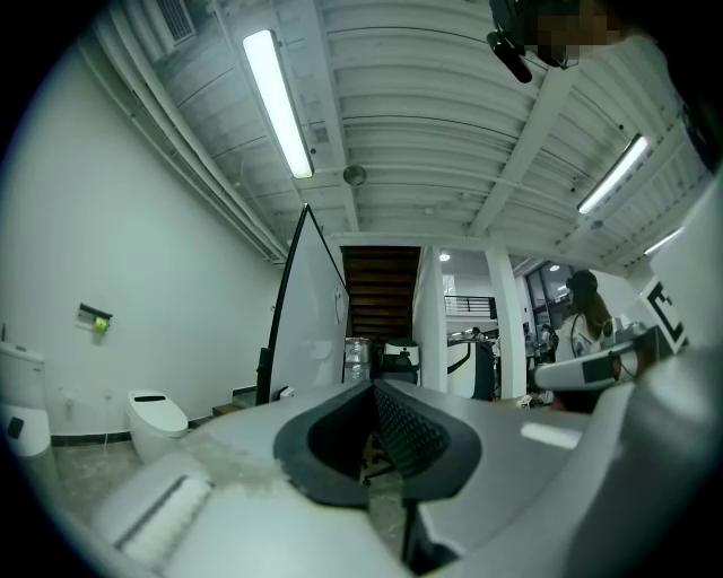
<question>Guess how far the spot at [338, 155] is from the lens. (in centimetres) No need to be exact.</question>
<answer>123 cm</answer>
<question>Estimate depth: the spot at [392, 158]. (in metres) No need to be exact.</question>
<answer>1.40 m</answer>
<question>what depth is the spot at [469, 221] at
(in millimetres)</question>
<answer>2053 mm</answer>
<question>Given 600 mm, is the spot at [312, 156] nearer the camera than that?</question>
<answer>No</answer>
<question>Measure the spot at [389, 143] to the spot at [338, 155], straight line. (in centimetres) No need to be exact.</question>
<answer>48 cm</answer>
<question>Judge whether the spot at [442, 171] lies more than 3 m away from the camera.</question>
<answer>No</answer>
